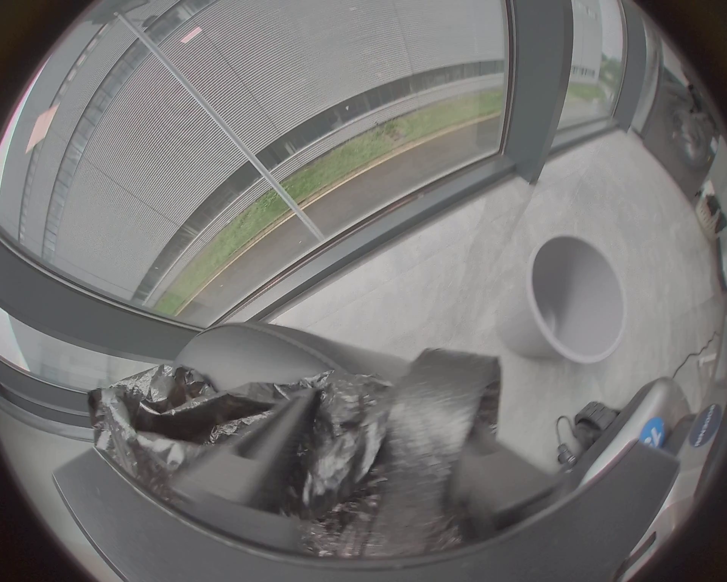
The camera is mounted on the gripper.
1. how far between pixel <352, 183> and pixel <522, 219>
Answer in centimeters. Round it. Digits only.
54
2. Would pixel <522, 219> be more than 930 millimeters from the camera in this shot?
Nope.
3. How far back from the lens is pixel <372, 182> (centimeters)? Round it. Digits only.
52
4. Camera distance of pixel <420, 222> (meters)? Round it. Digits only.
0.60
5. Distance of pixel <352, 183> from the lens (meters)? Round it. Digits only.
0.50
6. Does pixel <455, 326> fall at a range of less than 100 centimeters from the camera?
Yep.
